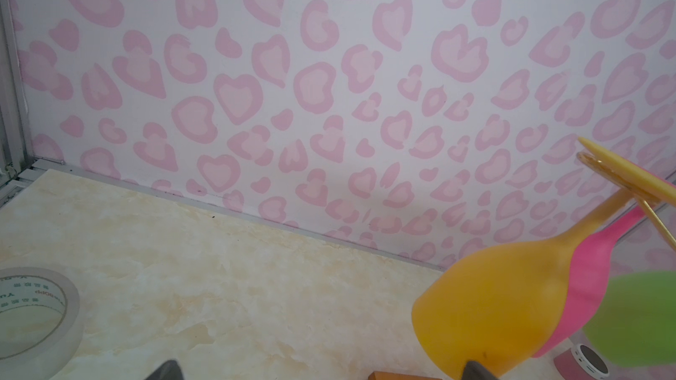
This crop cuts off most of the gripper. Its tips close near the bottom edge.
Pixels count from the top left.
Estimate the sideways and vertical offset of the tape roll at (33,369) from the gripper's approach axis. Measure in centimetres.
You'd move 24.1 cm to the left and 12.9 cm down.
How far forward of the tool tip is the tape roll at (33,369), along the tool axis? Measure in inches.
The tape roll at (33,369) is 4.0 in ahead.
